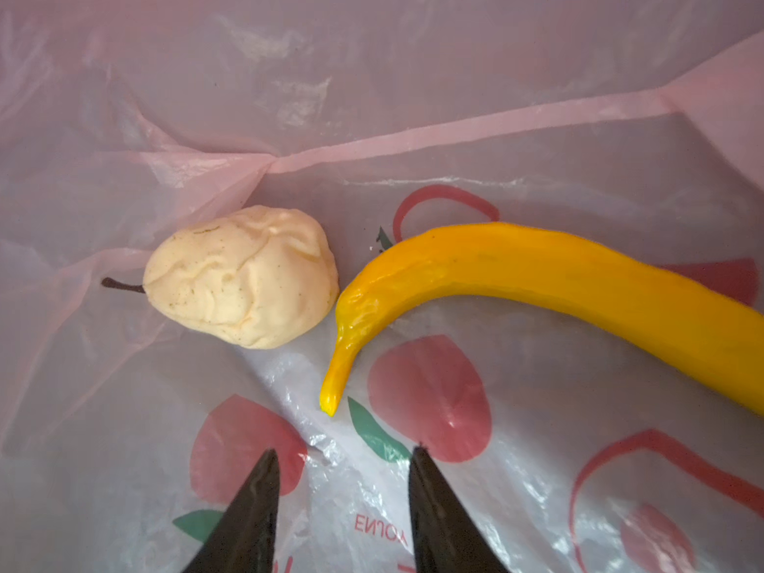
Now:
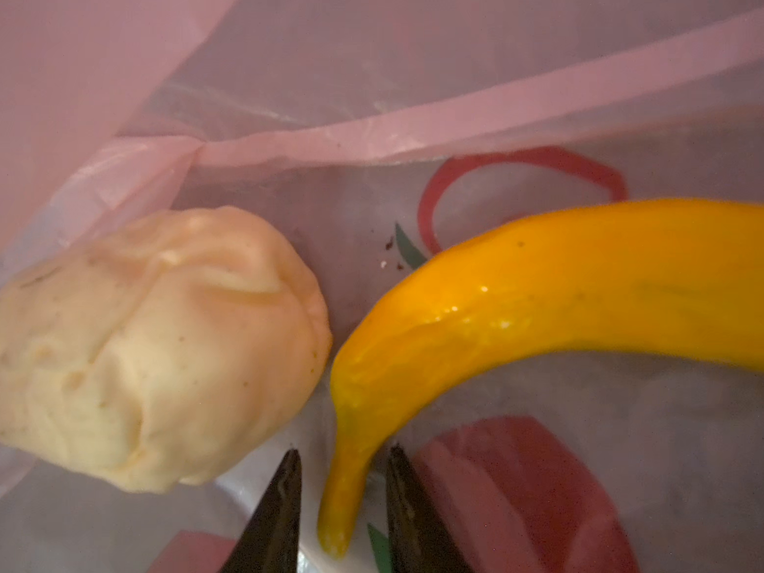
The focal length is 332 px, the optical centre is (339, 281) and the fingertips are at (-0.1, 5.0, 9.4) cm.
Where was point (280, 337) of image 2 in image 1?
[317, 279]
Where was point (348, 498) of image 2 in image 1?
[341, 375]
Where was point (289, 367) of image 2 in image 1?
[318, 295]
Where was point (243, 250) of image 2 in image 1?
[306, 233]
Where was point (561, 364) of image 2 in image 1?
[456, 306]
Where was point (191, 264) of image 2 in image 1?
[284, 234]
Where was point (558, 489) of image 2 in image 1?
[455, 373]
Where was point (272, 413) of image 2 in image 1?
[307, 315]
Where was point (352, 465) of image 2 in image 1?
[345, 356]
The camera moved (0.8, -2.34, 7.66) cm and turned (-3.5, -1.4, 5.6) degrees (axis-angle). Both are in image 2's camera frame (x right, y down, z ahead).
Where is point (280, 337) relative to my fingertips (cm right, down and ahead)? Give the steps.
Match in image 1: (317, 279)
Lens distortion: small
Corrected for the turn = (317, 279) rotated by (3.5, 1.4, -5.6) degrees = (324, 260)
Disparity in y = 260 − 337 = -77 px
Pixels from centre = 260 − 281 = -21 px
Depth = (focal length × move down − pixels from centre × move ahead) / disparity = (332 × (-2.34) − (-21) × 7.66) / (-77) = (-776.88 − (-160.86)) / (-77) = -616.02 / (-77) = 8.0 cm
Right of the camera = (x − centre x) × depth / focal length = (280 − 339) × 8.0 / 332 = -1.4 cm
Down from the camera = (y − centre y) × depth / focal length = (337 − 281) × 8.0 / 332 = 1.3 cm
From the fingertips = (right, down, depth) − fingertips = (-1.4, 1.3, 8.0) − (-0.1, 5.0, 9.4) = (-1.3, -3.7, -1.4) cm
Would the fingertips close on that exact spot? no
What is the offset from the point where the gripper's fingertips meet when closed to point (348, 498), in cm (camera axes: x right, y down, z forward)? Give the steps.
Match in image 1: (341, 375)
Lens distortion: small
Corrected for the turn = (341, 375) rotated by (3.5, 1.4, -5.6) degrees = (357, 353)
Disparity in y = 353 − 498 = -145 px
Pixels from centre = 353 − 281 = 72 px
Depth = (focal length × move down − pixels from centre × move ahead) / disparity = (332 × (-2.34) − 72 × 7.66) / (-145) = (-776.88 − 551.52) / (-145) = -1328.4 / (-145) = 9.2 cm
Right of the camera ≈ 0.2 cm
Down from the camera ≈ 5.6 cm
From the fingertips = (right, down, depth) − fingertips = (0.2, 5.6, 9.2) − (-0.1, 5.0, 9.4) = (0.3, 0.6, -0.2) cm
Would the fingertips close on that exact spot? yes
